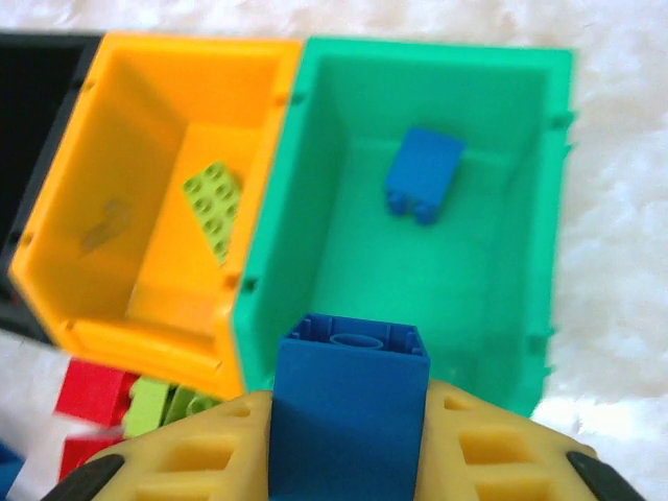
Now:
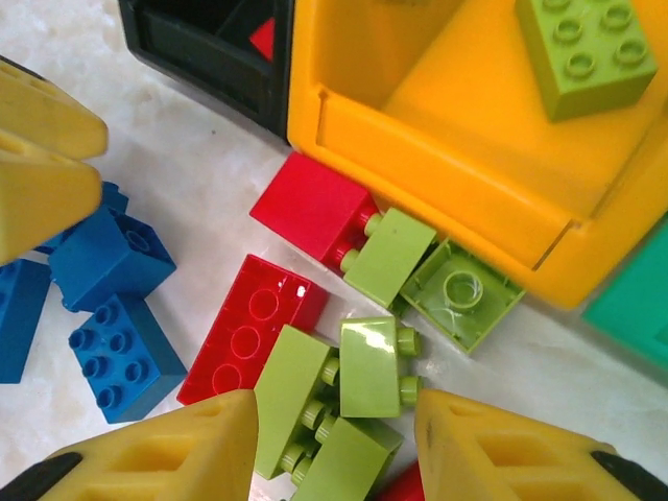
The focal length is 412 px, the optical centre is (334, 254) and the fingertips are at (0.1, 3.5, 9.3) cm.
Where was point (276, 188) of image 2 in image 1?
[67, 387]
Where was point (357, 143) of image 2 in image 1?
[104, 346]
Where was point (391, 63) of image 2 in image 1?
[125, 266]
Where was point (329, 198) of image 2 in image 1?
[101, 384]
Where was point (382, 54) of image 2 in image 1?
[109, 271]
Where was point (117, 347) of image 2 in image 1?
out of view
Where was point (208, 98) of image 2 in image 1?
[2, 331]
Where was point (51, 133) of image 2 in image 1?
out of view
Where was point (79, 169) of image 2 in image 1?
out of view
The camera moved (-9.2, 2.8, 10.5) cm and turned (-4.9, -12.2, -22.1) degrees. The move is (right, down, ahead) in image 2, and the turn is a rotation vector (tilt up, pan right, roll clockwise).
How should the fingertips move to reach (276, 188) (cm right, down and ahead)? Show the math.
Match in image 1: (67, 387)
Lens distortion: small
Without the rotation = (67, 387) rotated by (4.9, 12.2, 22.1) degrees = (159, 257)
Parallax in x = 159 − 276 = -117 px
Pixels from centre = 159 − 334 = -175 px
Depth = (focal length × move right − pixels from centre × move ahead) ÷ parallax = (412 × (-9.2) − (-175) × 10.5) ÷ (-117) = (-3790.4 − (-1837.5)) ÷ (-117) = -1952.9 ÷ (-117) = 16.7 cm
Right of the camera = (x − centre x) × depth ÷ focal length = (276 − 334) × 16.7 ÷ 412 = -2.4 cm
Down from the camera = (y − centre y) × depth ÷ focal length = (188 − 254) × 16.7 ÷ 412 = -2.7 cm
From the fingertips = (right, down, depth) − fingertips = (-2.4, -2.7, 16.7) − (0.1, 3.5, 9.3) = (-2.5, -6.2, 7.4) cm
Is that point where the fingertips would close? no
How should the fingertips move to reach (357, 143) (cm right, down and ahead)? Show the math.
Match in image 1: (104, 346)
Lens distortion: small
Without the rotation = (104, 346) rotated by (4.9, 12.2, 22.1) degrees = (199, 236)
Parallax in x = 199 − 357 = -158 px
Pixels from centre = 199 − 334 = -135 px
Depth = (focal length × move right − pixels from centre × move ahead) ÷ parallax = (412 × (-9.2) − (-135) × 10.5) ÷ (-158) = (-3790.4 − (-1417.5)) ÷ (-158) = -2372.9 ÷ (-158) = 15.0 cm
Right of the camera = (x − centre x) × depth ÷ focal length = (357 − 334) × 15.0 ÷ 412 = 0.8 cm
Down from the camera = (y − centre y) × depth ÷ focal length = (143 − 254) × 15.0 ÷ 412 = -4.0 cm
From the fingertips = (right, down, depth) − fingertips = (0.8, -4.0, 15.0) − (0.1, 3.5, 9.3) = (0.7, -7.5, 5.7) cm
Is that point where the fingertips would close? no
